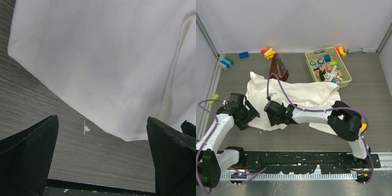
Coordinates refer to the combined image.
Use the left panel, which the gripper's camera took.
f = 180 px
1. How far forward, along the gripper's axis, is the hem near <101, 123> from the tips of the jaws?
About 3.7 centimeters
